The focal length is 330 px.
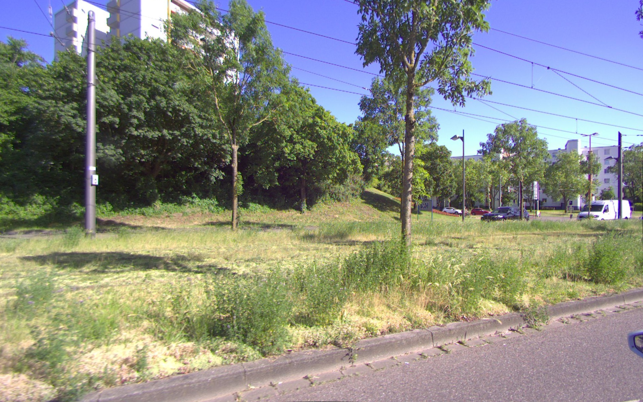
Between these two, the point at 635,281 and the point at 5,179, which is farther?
the point at 5,179

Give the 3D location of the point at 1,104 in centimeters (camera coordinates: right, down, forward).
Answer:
(-2383, -705, 2435)

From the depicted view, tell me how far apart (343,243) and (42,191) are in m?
23.3

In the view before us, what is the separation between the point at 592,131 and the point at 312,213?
1867 inches

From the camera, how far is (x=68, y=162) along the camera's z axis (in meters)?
27.1

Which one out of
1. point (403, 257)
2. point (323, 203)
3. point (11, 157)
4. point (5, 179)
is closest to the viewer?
point (403, 257)

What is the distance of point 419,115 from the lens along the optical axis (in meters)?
4.68

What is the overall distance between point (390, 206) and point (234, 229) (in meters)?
26.5

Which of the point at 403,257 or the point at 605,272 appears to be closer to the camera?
the point at 403,257

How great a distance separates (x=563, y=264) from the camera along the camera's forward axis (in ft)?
22.9

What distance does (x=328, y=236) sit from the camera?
13.0m

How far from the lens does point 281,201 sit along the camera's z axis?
3082 centimetres

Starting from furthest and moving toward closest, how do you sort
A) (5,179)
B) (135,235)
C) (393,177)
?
(393,177) > (5,179) > (135,235)

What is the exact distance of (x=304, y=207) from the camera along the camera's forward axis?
30936 mm

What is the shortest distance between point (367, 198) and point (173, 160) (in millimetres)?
21070

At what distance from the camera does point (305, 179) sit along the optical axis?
30520 millimetres

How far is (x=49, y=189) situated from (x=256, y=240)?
64.4 feet

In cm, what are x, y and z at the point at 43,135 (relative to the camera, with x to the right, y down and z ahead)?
(-1785, -418, 2097)

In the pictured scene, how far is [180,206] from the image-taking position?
25.9m

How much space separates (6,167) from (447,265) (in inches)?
1222

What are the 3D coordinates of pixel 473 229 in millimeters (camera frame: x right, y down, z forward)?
(7352, 1258, 16210)

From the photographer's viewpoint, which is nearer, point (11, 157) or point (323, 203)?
point (11, 157)

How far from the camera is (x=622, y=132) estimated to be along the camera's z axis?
99.8ft
